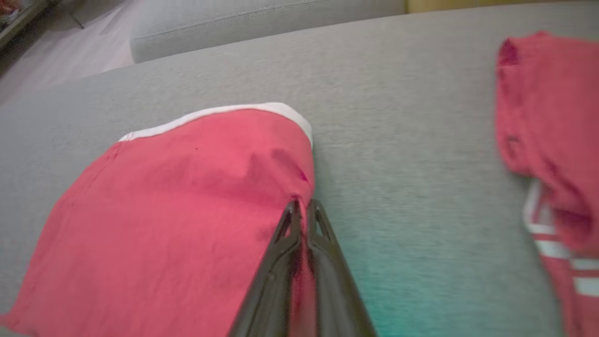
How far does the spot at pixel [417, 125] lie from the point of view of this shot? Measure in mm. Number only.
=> 184
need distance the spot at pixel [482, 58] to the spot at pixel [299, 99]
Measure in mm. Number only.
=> 179
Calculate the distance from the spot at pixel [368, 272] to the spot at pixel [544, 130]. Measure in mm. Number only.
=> 133
